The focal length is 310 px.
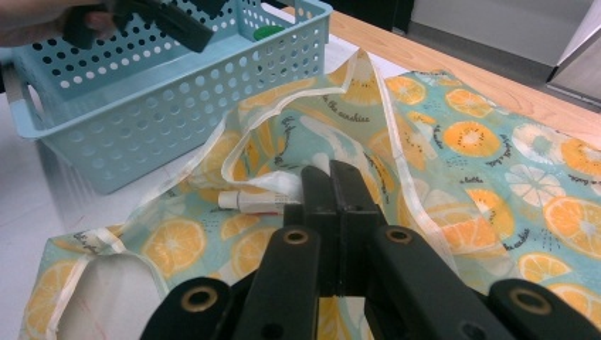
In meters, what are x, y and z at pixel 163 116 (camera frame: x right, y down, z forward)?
(-0.117, -0.045, 0.264)

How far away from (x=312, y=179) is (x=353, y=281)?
0.04 m

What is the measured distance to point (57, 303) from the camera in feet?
0.63

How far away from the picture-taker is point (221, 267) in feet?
0.73

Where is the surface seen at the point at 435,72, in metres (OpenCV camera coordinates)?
(0.165, -0.118, 0.373)

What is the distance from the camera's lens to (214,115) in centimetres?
29.7

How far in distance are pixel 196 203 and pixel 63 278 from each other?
9.8 centimetres

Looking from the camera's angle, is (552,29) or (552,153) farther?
(552,29)

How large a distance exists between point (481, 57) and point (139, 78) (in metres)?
1.67

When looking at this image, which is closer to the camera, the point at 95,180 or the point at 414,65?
the point at 95,180

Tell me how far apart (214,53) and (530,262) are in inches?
16.98

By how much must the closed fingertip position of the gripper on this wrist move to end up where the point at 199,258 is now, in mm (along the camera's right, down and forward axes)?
(-83, 59, 115)

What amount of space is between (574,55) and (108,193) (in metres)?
1.95

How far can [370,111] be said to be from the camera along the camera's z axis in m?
0.16

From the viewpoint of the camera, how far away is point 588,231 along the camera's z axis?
0.22 metres

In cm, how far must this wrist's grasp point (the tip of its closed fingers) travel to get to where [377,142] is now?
5.8

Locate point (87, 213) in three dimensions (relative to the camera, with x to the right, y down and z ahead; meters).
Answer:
(-0.186, 0.038, 0.267)

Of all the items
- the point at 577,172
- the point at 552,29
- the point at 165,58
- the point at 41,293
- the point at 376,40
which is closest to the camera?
the point at 41,293

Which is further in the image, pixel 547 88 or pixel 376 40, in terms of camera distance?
pixel 547 88

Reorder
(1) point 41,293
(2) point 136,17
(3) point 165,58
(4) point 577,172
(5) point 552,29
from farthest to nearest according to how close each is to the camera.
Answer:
(5) point 552,29
(3) point 165,58
(2) point 136,17
(4) point 577,172
(1) point 41,293

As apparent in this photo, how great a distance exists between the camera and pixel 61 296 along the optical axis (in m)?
0.20

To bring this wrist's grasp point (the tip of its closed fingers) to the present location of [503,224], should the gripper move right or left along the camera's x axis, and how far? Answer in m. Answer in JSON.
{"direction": "right", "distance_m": 0.144}

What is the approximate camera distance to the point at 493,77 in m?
0.39

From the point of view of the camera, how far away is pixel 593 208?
0.23m

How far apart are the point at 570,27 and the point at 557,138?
140.4cm

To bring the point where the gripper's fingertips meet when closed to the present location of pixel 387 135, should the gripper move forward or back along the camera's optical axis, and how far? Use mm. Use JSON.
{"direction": "forward", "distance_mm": 43}

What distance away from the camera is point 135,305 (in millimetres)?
210
